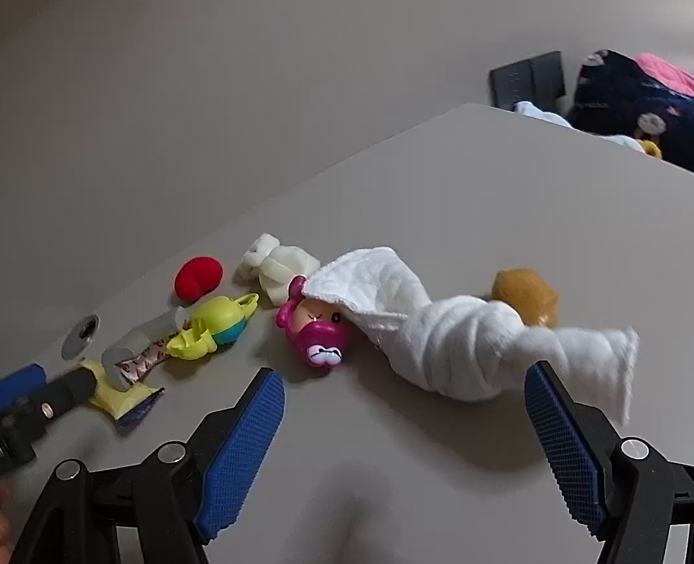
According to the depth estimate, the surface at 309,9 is 0.35 metres from the camera.
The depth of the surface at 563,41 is 0.52 metres.
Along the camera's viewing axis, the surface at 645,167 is 0.29 metres out.
